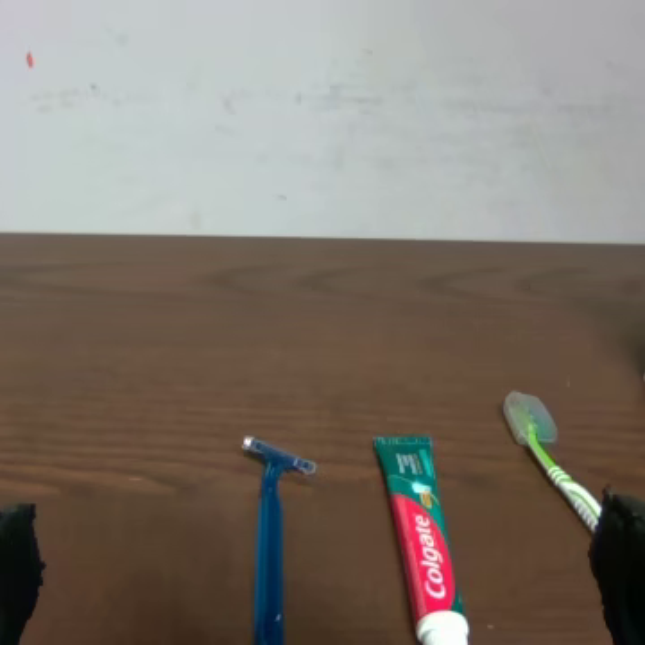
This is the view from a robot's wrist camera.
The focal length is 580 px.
Suppose the picture is rotated 360 degrees. Which side of the gripper would the toothpaste tube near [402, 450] then be on, right or left?
Options: right | left
right
Would pushing the toothpaste tube toward the gripper mean moving it leftward in the camera's view?
Options: no | yes
yes
